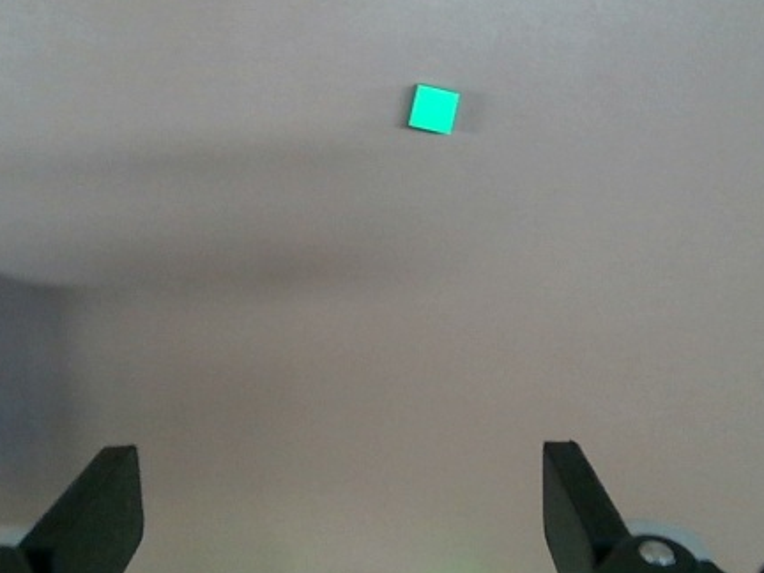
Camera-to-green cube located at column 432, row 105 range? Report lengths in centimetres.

57.9

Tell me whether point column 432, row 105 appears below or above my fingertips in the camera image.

above

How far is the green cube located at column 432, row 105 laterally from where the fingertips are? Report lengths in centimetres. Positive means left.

-5.2

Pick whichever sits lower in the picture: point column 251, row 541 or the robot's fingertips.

point column 251, row 541

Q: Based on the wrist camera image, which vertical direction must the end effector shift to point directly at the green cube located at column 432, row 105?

up

